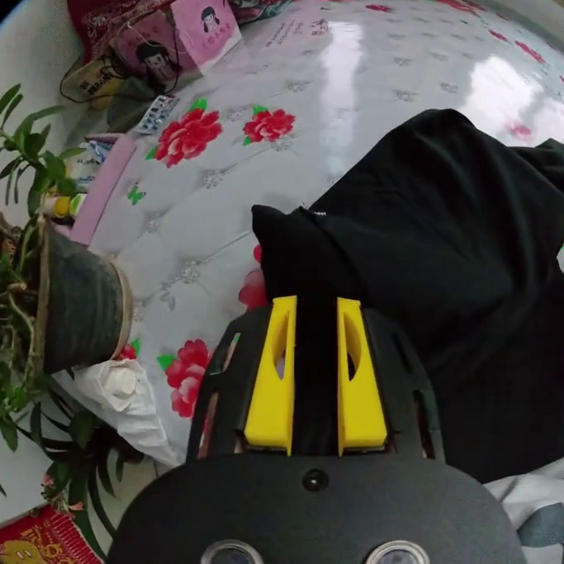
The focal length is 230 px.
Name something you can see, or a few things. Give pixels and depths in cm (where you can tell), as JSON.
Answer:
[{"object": "flowered bed cover", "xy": [351, 87]}, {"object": "black pants", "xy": [466, 285], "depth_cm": 16.4}]

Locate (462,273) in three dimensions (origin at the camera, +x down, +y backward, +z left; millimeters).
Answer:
(-11, -170, -164)

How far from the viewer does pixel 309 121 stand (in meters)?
0.288

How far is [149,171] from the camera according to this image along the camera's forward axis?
34.5 cm

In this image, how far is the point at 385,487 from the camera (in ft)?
0.121

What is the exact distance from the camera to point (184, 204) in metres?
0.311

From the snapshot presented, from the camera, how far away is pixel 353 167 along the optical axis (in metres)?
0.251

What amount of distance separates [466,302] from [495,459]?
222 mm

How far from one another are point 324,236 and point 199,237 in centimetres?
18.6

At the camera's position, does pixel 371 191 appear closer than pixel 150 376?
Yes

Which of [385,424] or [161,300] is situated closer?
[385,424]

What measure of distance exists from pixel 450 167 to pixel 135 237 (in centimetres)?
45.0

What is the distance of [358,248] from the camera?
0.557 feet

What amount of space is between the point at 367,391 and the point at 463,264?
0.636 feet

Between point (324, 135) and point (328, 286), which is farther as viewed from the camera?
point (324, 135)

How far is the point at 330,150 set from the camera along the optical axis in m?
0.273

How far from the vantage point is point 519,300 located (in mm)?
163

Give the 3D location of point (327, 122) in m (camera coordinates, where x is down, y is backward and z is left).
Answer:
(-0.227, -0.282, -0.055)
